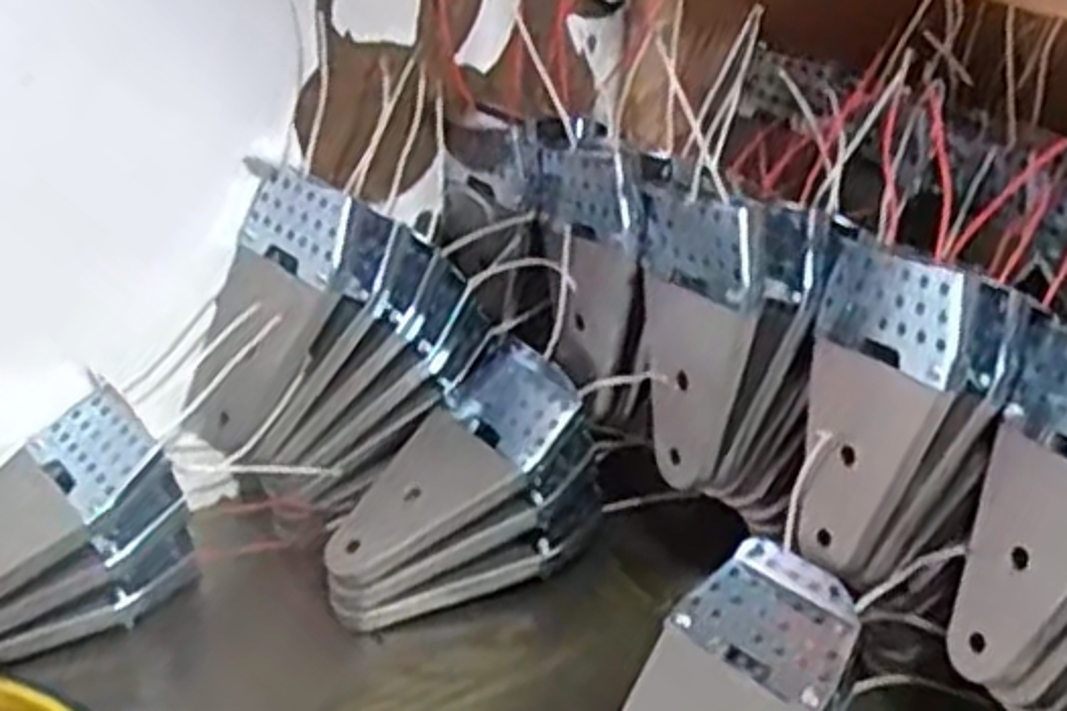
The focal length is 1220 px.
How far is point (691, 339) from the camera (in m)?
0.532
